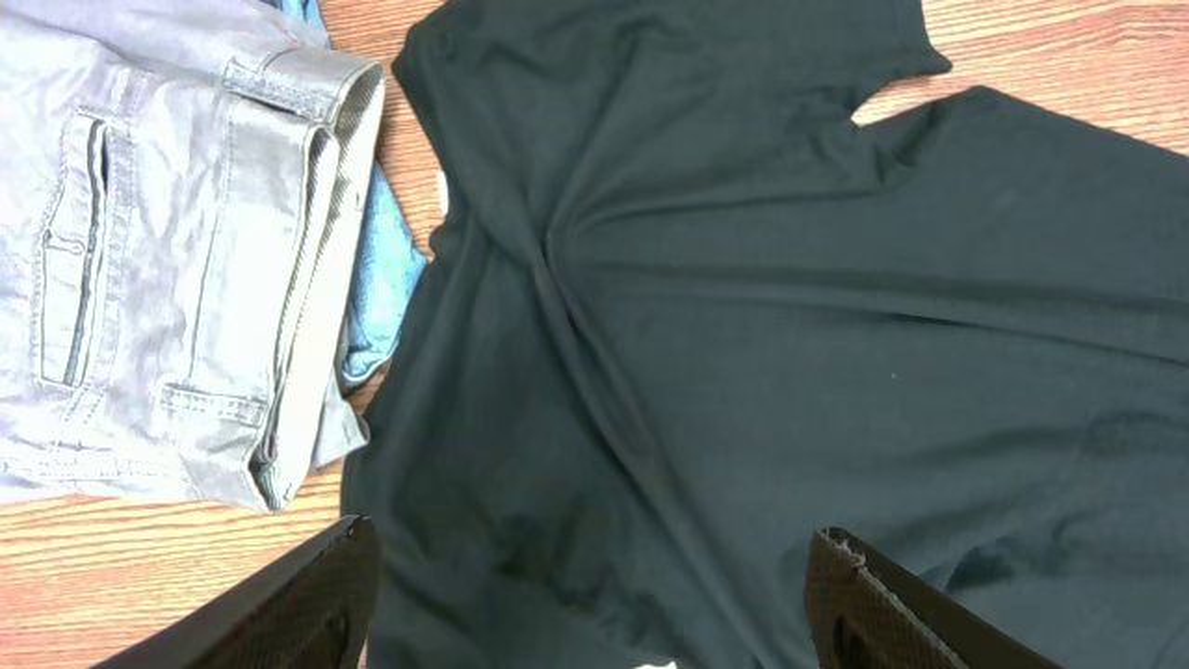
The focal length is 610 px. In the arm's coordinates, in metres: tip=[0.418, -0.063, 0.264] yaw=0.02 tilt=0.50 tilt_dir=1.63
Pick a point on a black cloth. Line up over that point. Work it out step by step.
Black cloth: pixel (783, 322)
Where the gripper would land: (604, 411)
Gap right in the picture ≈ 0.107 m
Gap up in the picture ≈ 0.054 m
Picture right, in the arm's axes = (cos(yaw), sin(yaw)) = (cos(0.02), sin(0.02)) = (1.000, 0.020)
Picture up, in the arm's axes = (-sin(yaw), cos(yaw)) = (-0.020, 1.000)
Move = gap right × picture right + gap up × picture up = 0.107 × (1.000, 0.020) + 0.054 × (-0.020, 1.000) = (0.106, 0.056) m
Target = tip + move = (0.418, -0.063) + (0.106, 0.056) = (0.524, -0.007) m
Distance to move = √(0.106² + 0.056²) = 0.120 m
Lined up before the move (within 0.02 m)? 0.120 ≥ 0.02, so no
